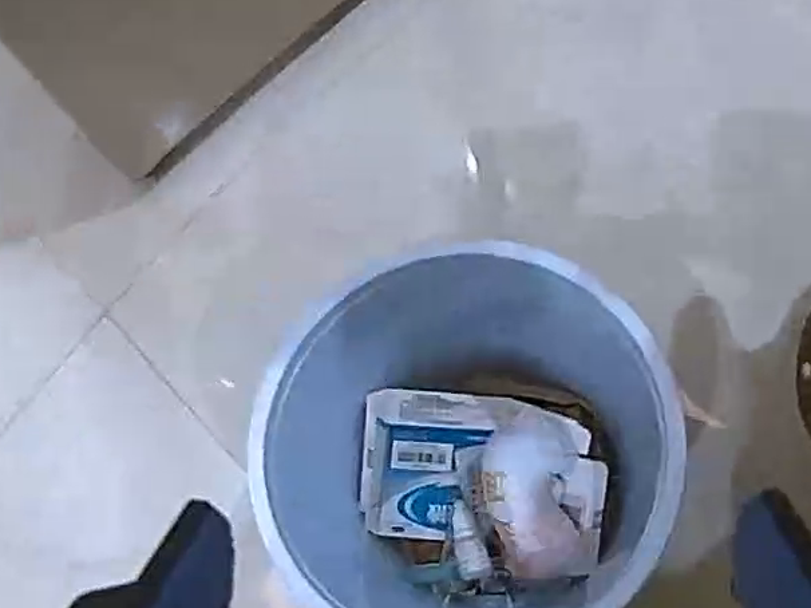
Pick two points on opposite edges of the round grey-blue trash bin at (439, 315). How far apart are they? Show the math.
Real span ~ 24.3 cm
Edge pixels: (313, 312), (625, 605)
Apparent span = sqrt((625 - 313)**2 + (605 - 312)**2) = 428 px
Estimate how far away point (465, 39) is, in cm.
84.5
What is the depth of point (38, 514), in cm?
71.7
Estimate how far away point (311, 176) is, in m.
0.81
